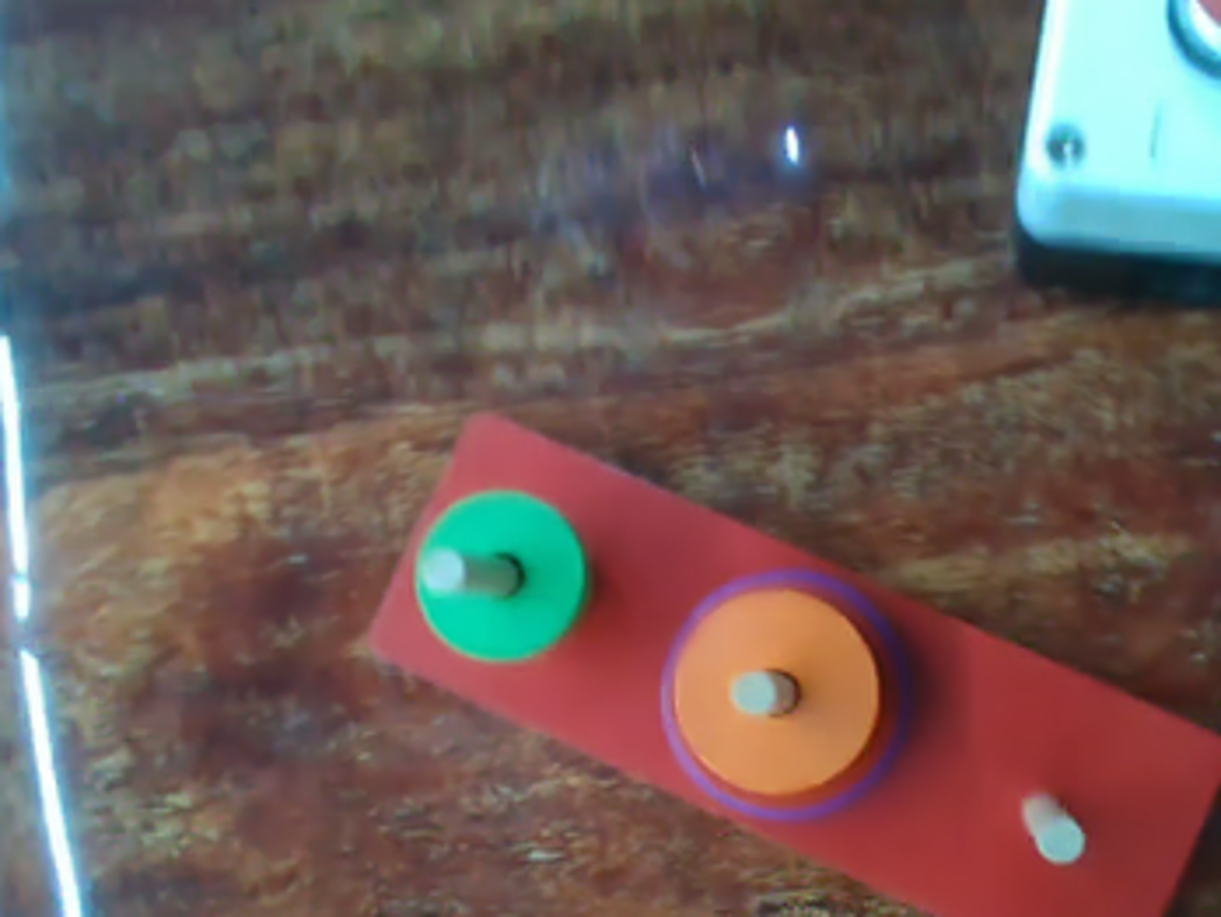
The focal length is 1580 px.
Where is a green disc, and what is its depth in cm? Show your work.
Location: (498, 523)
Endpoints: (502, 491), (502, 659)
Size in pixels = 659 − 491 = 168 px
Actual size ≈ 3.3 cm
Depth = focal length × actual size ÷ size in pixels = 1580 × 3.3 ÷ 168 = 31.0 cm
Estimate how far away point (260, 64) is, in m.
0.361
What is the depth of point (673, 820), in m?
0.342
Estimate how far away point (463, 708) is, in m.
0.347
